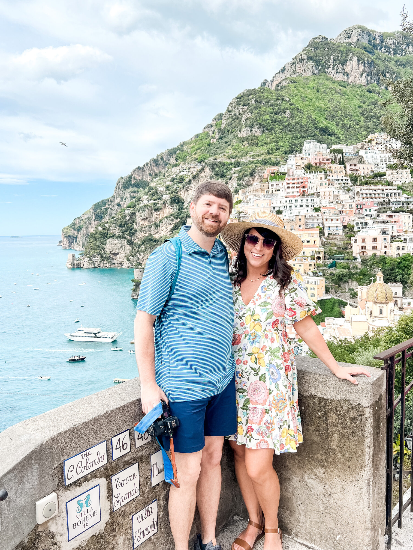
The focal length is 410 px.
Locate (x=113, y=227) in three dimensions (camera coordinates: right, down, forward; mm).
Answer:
(-18009, -9267, 79291)

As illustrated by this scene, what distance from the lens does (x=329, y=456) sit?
1390 mm

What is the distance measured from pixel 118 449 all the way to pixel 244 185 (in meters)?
65.1

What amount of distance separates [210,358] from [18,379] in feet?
131

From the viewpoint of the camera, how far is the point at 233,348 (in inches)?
54.9

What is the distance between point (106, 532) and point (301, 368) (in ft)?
2.56

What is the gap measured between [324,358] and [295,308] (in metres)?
0.19

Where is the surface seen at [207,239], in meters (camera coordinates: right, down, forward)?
(0.00, -0.11, 1.27)

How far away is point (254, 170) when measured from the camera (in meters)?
65.6

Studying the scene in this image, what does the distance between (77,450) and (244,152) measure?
77.1 meters

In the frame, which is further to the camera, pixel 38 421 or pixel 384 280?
pixel 384 280

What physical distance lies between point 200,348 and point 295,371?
40 centimetres

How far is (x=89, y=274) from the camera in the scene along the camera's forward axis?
76.6 meters

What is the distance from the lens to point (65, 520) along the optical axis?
3.27 feet

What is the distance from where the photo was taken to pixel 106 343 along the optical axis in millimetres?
42952

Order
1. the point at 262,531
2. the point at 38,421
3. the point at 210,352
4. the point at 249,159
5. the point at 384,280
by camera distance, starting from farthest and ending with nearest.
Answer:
the point at 249,159 → the point at 384,280 → the point at 262,531 → the point at 210,352 → the point at 38,421

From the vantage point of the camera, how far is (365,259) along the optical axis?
43.7 m

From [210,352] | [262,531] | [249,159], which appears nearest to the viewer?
[210,352]

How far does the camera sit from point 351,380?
1.30m

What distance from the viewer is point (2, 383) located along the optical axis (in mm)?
35671

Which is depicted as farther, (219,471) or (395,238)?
(395,238)

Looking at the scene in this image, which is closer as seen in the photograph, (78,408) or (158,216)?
(78,408)

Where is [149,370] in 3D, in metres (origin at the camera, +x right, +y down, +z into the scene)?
(-0.16, 0.26, 1.14)
